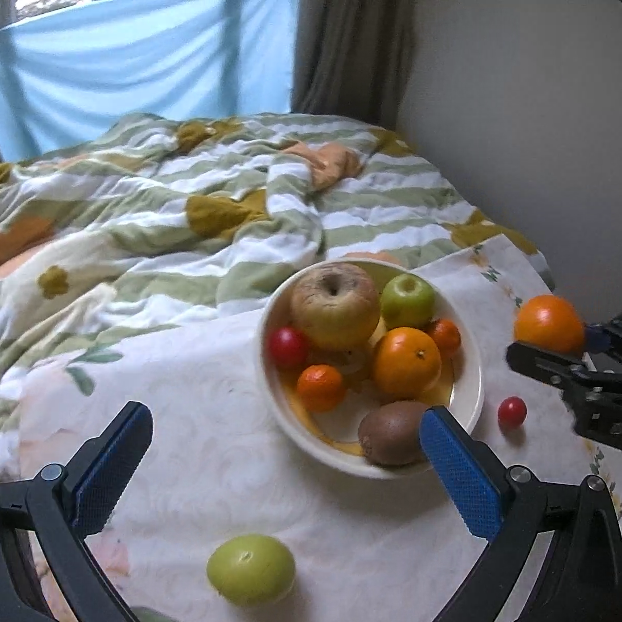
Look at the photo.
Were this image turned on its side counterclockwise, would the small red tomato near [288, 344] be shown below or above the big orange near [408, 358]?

below

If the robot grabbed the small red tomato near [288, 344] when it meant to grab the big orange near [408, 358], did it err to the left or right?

left

